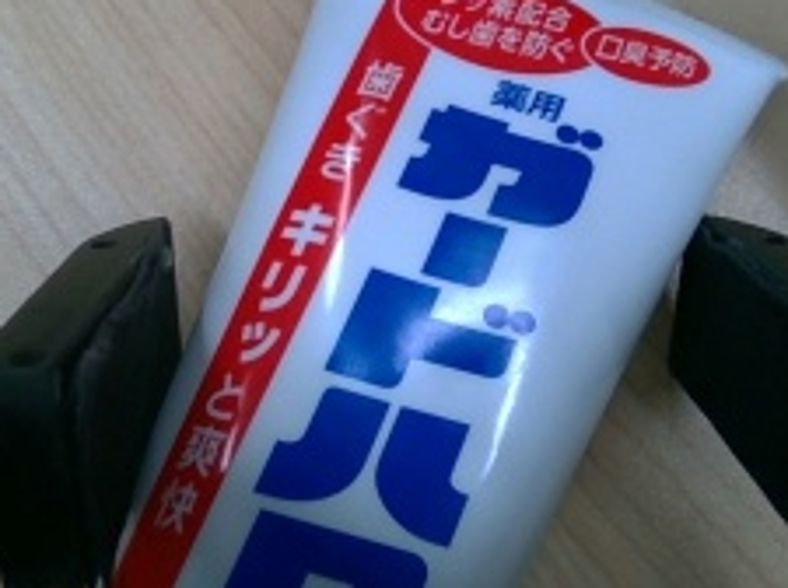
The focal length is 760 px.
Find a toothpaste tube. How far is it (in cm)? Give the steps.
Location: (516, 113)
Edge pixels: (224, 254), (606, 394)
Apparent size = sqrt((606 - 224)**2 + (394 - 254)**2) = 407 px
Real size ~ 4.6 cm
Distance from the camera = focal length * real size / apparent size = 760 * 4.6 / 407 = 8.6 cm
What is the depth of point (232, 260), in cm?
8.6
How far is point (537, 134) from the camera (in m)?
0.088
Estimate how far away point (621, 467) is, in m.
0.103
